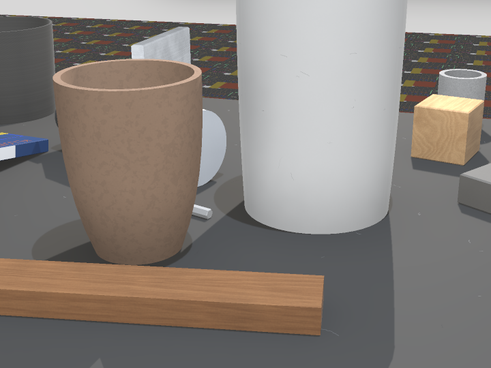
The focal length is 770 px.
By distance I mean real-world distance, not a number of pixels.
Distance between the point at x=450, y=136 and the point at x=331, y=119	15.4cm
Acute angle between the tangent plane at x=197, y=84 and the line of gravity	0 deg
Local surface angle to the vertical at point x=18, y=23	1 deg
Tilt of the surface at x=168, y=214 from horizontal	79 deg
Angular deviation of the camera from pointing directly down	69 deg
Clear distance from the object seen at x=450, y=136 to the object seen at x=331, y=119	6.8cm
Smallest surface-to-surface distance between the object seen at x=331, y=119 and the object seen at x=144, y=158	3.0cm
